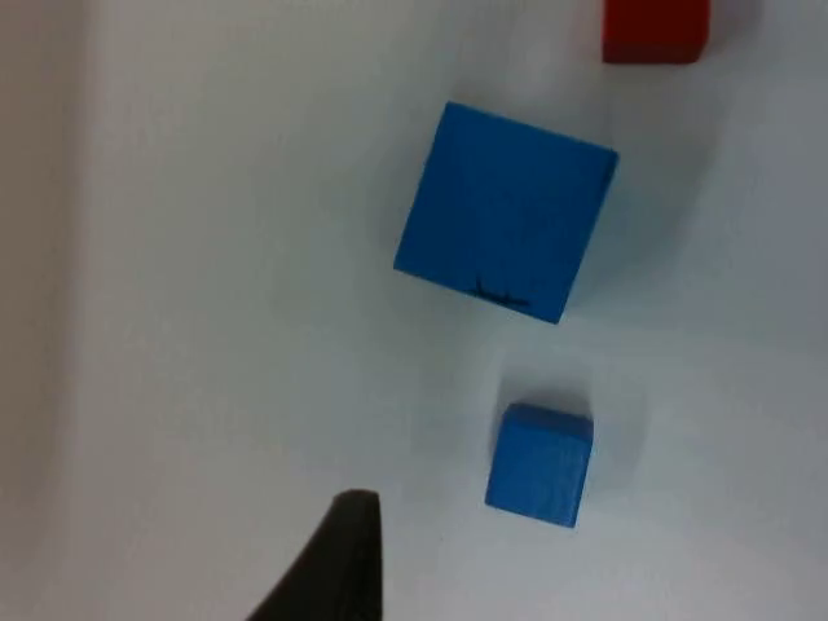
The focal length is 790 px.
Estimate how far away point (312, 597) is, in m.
0.085
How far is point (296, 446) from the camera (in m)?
0.305
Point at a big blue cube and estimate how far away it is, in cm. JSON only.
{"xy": [505, 211], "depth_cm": 23.4}
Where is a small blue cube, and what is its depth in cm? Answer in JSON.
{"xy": [542, 463], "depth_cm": 25.8}
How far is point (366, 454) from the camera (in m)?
0.299
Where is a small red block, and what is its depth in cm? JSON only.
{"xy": [656, 31], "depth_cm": 24.4}
